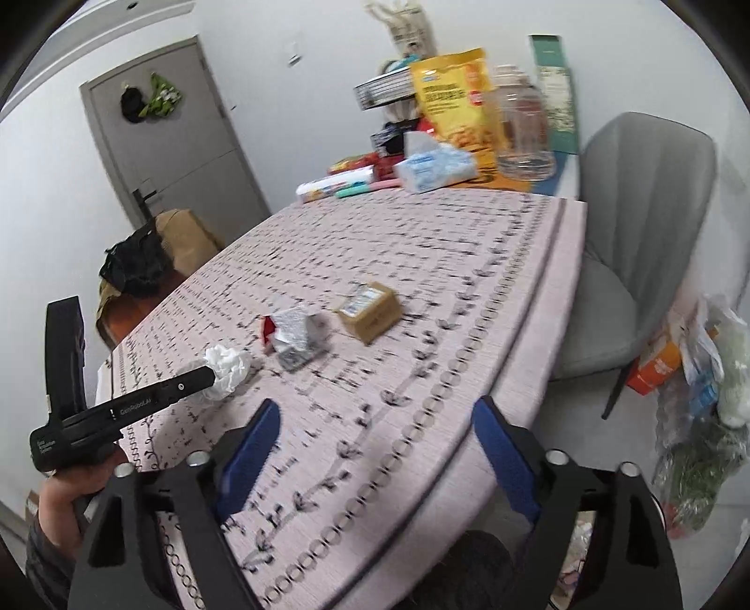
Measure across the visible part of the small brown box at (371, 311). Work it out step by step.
Actual size ≈ 4.1 cm
Opposite edges: (356, 292), (386, 330)
Size in the image = √((386 - 356)² + (330 - 292)²) = 48 px
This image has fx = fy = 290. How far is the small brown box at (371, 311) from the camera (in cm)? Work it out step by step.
Distance from the camera = focal length · actual size / size in the image = 290 · 4.1 / 48 = 24.8 cm
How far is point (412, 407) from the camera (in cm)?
18.5
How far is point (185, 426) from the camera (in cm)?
22.4
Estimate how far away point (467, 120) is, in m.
0.498
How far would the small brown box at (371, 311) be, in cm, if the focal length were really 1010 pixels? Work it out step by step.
Distance from the camera = focal length · actual size / size in the image = 1010 · 4.1 / 48 = 86.3 cm
